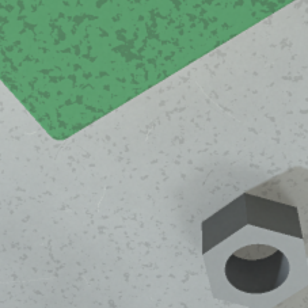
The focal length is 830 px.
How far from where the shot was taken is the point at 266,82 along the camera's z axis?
0.249 metres

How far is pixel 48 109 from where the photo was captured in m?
0.215

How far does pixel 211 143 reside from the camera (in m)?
0.262

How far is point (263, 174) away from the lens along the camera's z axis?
26.7 cm

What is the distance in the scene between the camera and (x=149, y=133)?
0.854 feet

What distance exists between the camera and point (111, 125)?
259 mm

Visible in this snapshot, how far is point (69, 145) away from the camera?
0.264 m

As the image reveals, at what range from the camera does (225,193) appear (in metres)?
0.272
